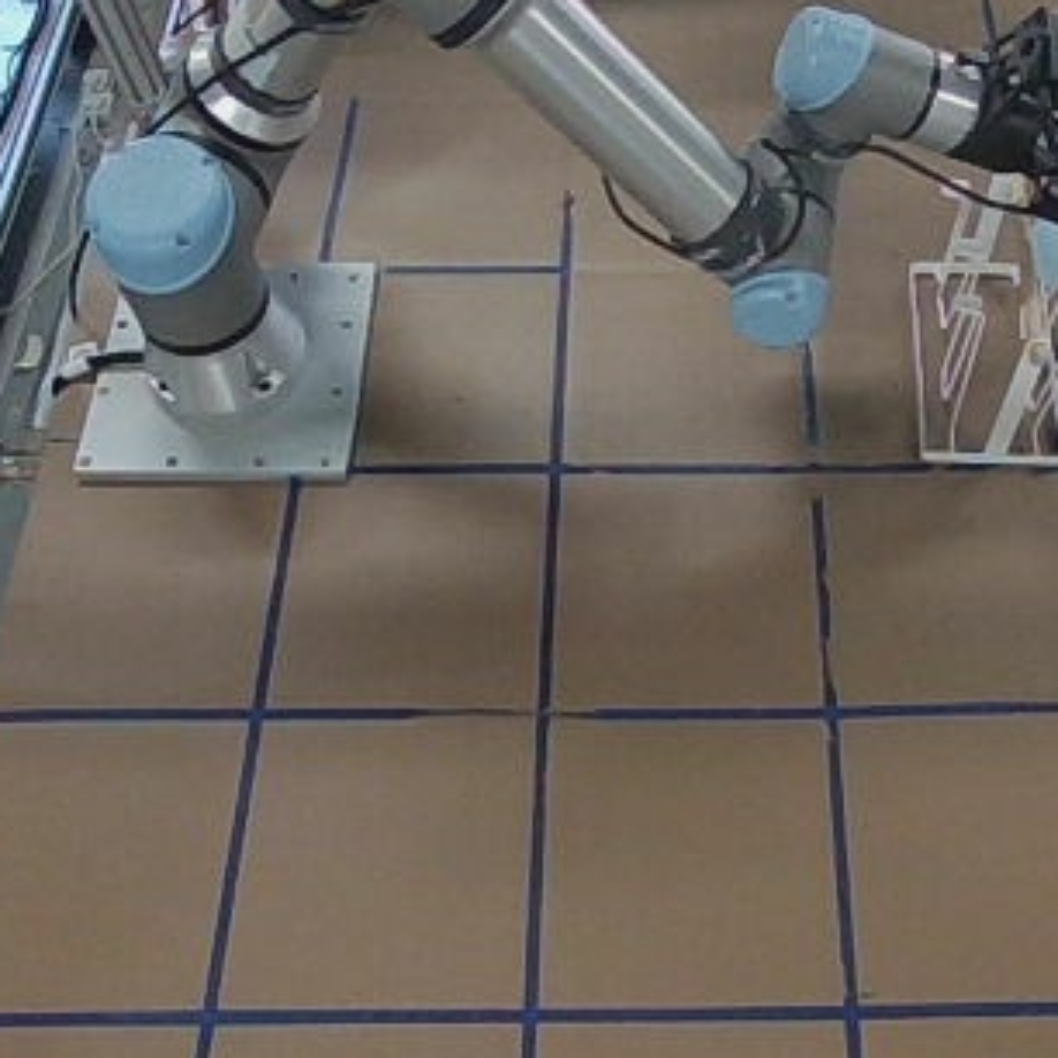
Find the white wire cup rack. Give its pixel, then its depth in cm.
(994, 347), 123.7 cm
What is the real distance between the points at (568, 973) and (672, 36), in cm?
103.6
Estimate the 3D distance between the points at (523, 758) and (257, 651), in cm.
25.3
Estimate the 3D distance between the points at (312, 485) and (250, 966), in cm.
42.8
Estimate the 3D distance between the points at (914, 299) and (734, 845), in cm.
57.9
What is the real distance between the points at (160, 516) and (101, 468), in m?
0.08
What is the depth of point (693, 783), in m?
1.03
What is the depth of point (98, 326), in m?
1.25
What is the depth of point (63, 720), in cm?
106.1
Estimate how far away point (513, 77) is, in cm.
84.1
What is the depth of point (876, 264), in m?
1.30
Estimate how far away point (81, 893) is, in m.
0.99
